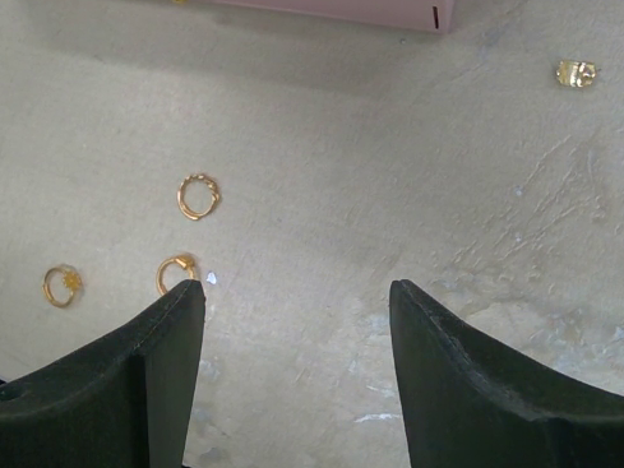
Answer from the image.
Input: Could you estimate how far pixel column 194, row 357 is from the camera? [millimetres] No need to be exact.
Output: 136 millimeters.
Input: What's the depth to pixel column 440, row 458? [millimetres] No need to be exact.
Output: Roughly 96 millimeters.
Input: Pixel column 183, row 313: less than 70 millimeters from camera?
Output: No.
